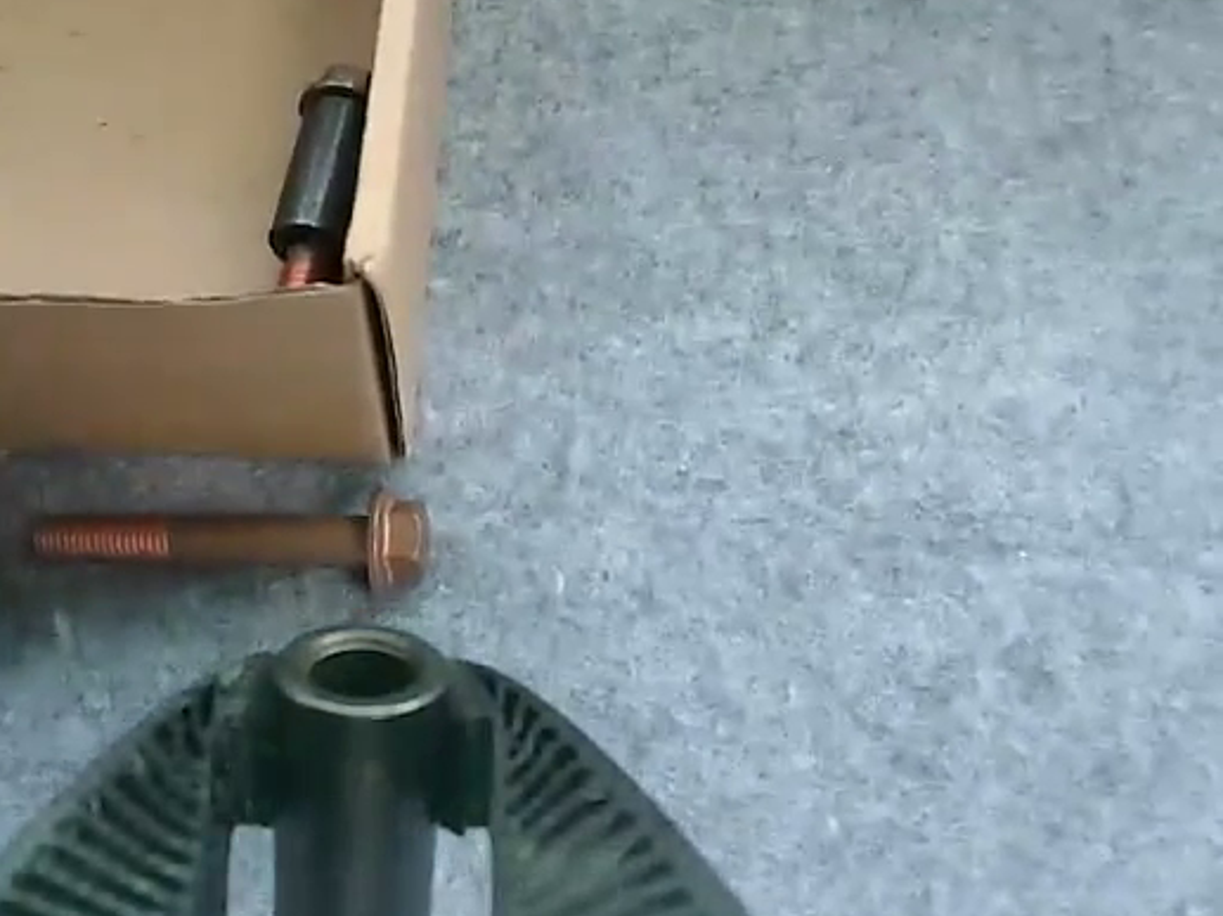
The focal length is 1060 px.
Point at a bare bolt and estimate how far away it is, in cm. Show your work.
Location: (228, 543)
Edge pixels: (34, 543), (426, 543)
Size in the image = 426 - 34 = 392 px
Actual size: about 7.3 cm
Distance = focal length * actual size / size in the image = 1060 * 7.3 / 392 = 19.7 cm
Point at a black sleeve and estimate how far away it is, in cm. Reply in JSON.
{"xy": [339, 839], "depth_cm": 11.3}
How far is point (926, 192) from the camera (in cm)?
23.6
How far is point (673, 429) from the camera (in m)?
0.216
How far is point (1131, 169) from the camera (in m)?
0.236
